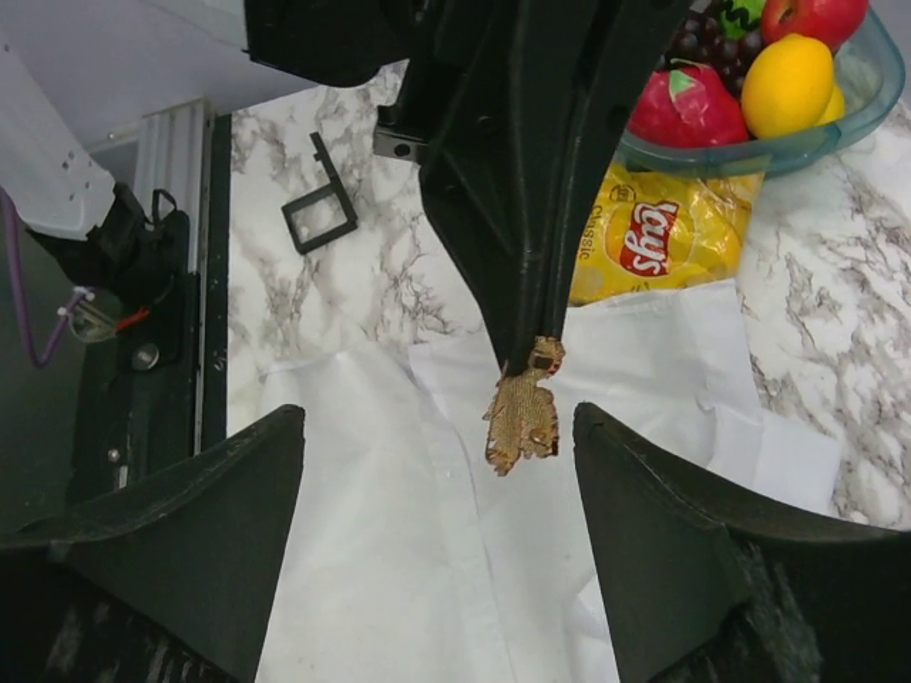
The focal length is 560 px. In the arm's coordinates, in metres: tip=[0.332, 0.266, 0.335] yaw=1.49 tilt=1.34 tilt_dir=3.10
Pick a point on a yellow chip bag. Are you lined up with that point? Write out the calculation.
Yellow chip bag: at (662, 231)
Where the gripper would land if lowered vertically: (517, 551)
Error right in the image: about 0.141 m
Error up in the image: about 0.251 m
Image right, in the arm's axes = (cos(yaw), sin(yaw)) = (cos(1.49), sin(1.49)) = (0.081, 0.997)
Image up, in the arm's axes = (-sin(yaw), cos(yaw)) = (-0.997, 0.081)
Move = error right * image right + error up * image up = 0.141 * (0.081, 0.997) + 0.251 * (-0.997, 0.081) = (-0.239, 0.161) m
Target = tip + move = (0.332, 0.266) + (-0.239, 0.161) = (0.093, 0.427) m
Length of the move = sqrt((-0.239)^2 + 0.161^2) = 0.288 m
Lined up (within 0.02 m)? 0.288 >= 0.02, so no
